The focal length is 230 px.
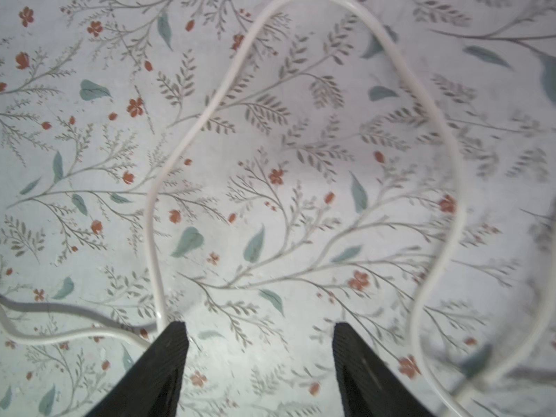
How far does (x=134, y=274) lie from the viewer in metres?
0.208

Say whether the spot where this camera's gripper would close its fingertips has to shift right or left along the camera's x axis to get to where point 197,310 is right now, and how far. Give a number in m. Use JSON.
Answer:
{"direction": "left", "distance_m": 0.066}

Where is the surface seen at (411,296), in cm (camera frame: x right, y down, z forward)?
(10.9, 6.7, 20.2)

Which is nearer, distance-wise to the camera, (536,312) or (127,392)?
(127,392)

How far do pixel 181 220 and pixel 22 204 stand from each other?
0.166 m

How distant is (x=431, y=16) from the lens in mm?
197

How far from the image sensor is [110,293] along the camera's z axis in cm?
20.9

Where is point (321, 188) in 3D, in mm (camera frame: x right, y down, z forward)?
(36, -16, 202)

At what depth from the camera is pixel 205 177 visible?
205 mm

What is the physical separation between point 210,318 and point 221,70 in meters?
0.208

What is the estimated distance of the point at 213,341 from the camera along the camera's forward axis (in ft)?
0.680

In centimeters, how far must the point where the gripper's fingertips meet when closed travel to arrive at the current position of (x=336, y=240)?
12.3

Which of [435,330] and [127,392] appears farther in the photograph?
[435,330]

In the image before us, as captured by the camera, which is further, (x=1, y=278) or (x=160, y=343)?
(x=1, y=278)

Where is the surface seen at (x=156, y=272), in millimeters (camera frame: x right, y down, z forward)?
(-112, 55, 207)

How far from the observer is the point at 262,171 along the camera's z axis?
20.3 cm

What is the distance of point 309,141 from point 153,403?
18.4 cm

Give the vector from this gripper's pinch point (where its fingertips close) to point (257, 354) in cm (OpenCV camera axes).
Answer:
(-1.2, 7.0, 11.0)

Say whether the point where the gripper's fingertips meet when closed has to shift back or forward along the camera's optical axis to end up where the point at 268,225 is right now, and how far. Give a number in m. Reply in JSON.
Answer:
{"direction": "forward", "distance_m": 0.108}

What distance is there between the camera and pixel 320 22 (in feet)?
0.656

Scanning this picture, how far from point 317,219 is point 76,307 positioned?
24.1cm

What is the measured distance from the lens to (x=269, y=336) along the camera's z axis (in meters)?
0.206

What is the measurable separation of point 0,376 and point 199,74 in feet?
1.118

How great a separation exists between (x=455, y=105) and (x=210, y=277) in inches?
9.60

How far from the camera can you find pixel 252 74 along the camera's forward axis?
0.202 meters
